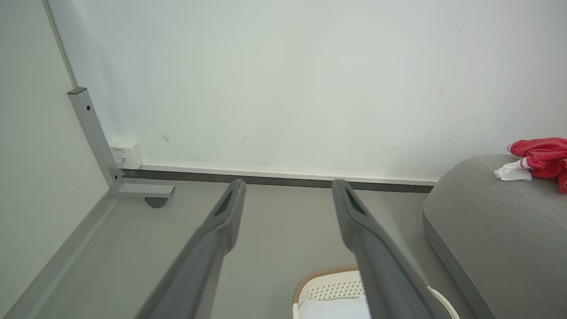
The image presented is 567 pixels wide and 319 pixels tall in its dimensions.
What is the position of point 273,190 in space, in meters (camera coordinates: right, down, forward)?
(-0.044, 0.084, 0.856)

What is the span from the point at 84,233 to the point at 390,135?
1.011m

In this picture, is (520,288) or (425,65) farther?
(425,65)

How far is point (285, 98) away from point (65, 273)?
29.97 inches

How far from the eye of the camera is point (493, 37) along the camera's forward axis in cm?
59.9

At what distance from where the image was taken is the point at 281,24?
0.572 metres

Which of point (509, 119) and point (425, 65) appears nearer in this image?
point (425, 65)

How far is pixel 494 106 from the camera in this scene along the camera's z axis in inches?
28.51

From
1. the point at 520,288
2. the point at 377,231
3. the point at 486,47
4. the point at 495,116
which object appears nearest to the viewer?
the point at 377,231

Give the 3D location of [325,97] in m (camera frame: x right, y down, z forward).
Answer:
(0.132, -0.229, 0.689)

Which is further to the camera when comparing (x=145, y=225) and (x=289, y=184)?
(x=289, y=184)

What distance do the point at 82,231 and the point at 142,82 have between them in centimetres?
45.4

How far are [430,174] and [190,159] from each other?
3.172ft

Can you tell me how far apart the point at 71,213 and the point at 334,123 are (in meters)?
0.785

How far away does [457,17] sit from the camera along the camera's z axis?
57.2 centimetres

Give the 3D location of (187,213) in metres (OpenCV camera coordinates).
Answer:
(-0.325, 0.148, 0.723)

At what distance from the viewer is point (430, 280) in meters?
0.612

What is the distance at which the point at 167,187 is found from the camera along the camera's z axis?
701 millimetres

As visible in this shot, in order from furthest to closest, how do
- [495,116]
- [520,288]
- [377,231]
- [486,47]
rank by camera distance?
[495,116]
[486,47]
[520,288]
[377,231]

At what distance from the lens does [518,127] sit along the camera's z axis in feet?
2.538

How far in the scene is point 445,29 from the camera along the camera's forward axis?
1.930 ft

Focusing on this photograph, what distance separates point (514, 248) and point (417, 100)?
48.6 centimetres

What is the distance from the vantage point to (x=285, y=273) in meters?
0.590
